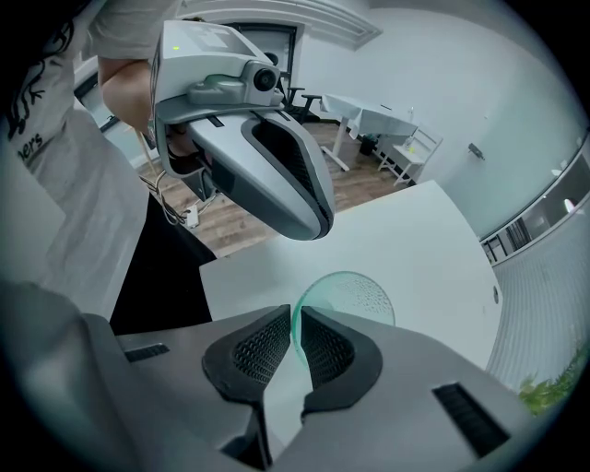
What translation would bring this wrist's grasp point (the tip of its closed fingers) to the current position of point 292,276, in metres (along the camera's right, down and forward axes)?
(0.002, 0.018, 0.143)

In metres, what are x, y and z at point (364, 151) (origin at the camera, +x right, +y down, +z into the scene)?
(1.061, -1.319, 1.813)

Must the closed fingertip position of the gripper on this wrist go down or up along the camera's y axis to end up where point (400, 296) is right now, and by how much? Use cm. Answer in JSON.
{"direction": "down", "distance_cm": 7.3}

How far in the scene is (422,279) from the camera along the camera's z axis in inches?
10.22

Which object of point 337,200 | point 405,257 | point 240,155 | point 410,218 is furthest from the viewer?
point 337,200

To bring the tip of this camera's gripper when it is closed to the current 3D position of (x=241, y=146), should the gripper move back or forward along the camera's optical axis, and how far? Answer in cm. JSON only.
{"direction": "back", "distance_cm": 3.5}

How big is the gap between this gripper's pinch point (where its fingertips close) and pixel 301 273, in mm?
147

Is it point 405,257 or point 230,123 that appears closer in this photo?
point 230,123

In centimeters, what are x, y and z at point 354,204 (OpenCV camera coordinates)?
(60.8, -34.3, 135.2)

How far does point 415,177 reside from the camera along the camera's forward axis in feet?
4.81

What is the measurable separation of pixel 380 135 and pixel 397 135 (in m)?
0.55

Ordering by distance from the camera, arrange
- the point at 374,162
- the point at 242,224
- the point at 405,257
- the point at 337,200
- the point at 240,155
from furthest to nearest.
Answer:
the point at 374,162 > the point at 337,200 > the point at 242,224 > the point at 405,257 > the point at 240,155

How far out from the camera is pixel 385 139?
58.86 inches

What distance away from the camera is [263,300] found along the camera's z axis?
8.87 inches

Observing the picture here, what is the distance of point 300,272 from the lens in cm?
25.3

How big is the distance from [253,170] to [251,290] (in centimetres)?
21.4

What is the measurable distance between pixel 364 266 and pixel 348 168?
1.73m

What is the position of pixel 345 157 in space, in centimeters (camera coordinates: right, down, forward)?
(69.1, -111.7, 172.0)

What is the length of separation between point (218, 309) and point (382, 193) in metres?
1.84

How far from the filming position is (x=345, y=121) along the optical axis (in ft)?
3.83

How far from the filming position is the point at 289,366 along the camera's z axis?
17.3cm

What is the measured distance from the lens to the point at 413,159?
1229 millimetres

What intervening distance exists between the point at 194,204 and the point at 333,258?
4.753ft

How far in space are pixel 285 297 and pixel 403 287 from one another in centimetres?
25.6

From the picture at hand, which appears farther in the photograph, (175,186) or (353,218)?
(175,186)

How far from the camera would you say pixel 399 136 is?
4.106 ft
